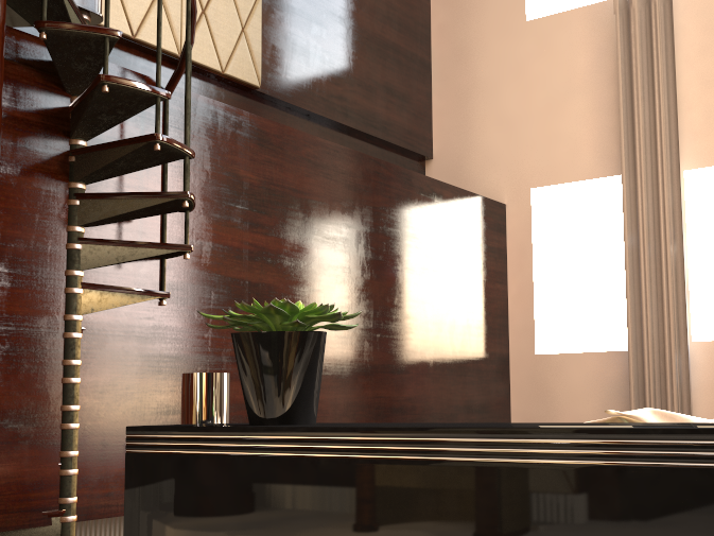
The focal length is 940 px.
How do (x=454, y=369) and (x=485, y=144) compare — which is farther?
(x=485, y=144)

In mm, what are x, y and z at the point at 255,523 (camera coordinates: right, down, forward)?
(-149, 375, 1381)

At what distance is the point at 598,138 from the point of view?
20.1 ft

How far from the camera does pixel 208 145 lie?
13.9ft

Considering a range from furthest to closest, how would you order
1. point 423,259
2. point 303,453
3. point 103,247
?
point 423,259
point 103,247
point 303,453

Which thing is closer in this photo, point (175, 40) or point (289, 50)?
point (175, 40)

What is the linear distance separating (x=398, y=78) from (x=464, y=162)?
2.48 ft

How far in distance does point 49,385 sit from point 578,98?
410 centimetres

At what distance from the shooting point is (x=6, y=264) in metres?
3.39

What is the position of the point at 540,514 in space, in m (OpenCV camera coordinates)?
(0.22, 0.30, 1.11)

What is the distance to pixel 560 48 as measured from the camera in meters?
6.36

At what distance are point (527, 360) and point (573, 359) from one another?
332mm

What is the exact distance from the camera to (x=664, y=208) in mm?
5680

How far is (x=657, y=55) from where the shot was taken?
5.82m

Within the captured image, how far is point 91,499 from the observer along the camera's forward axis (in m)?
3.57

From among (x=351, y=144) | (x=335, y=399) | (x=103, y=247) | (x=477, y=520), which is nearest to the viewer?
(x=477, y=520)

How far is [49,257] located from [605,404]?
145 inches

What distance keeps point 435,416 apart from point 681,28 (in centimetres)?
289

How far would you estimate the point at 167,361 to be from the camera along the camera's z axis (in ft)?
12.9

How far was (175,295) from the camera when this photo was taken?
4.00 m

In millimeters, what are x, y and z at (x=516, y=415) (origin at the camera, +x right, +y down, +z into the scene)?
(1070, 992, 6250)

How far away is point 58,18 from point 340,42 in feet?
9.23

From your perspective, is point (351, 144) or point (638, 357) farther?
point (351, 144)
